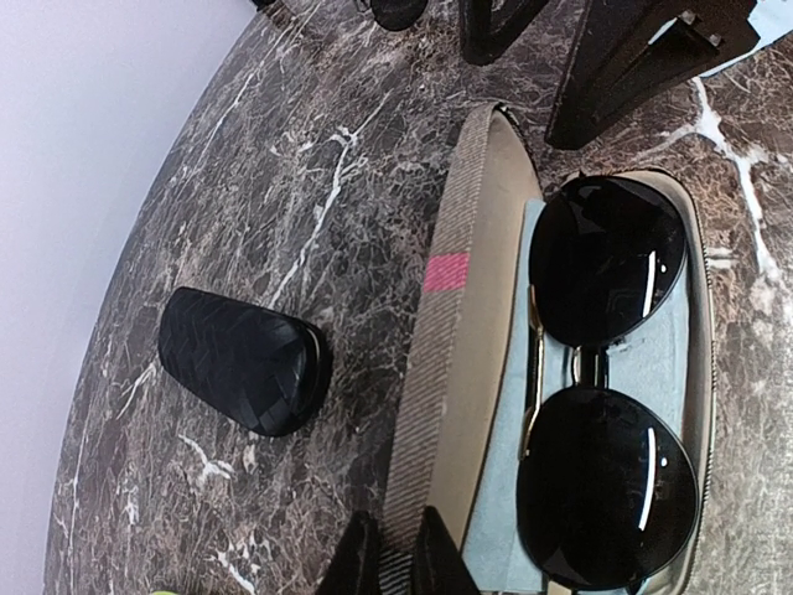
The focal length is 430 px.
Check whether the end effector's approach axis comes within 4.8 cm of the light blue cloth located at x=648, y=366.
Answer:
no
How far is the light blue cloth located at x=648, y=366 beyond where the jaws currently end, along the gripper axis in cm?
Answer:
3.4 cm
